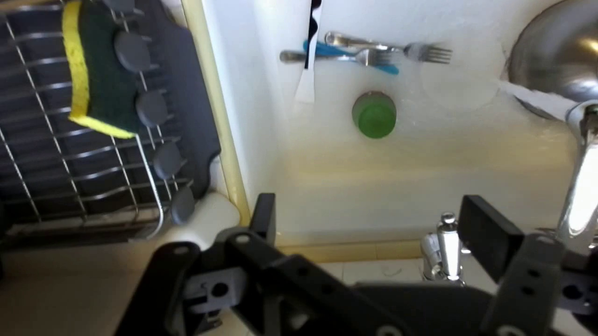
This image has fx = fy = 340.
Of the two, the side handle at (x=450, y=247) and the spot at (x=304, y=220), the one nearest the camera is the side handle at (x=450, y=247).
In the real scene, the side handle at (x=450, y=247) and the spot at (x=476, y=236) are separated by 16.3 cm, point to point.
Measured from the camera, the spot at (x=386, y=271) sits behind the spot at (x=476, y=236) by 35.0 cm.
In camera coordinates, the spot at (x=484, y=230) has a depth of 13.7 cm.
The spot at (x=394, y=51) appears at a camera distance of 59.1 cm.
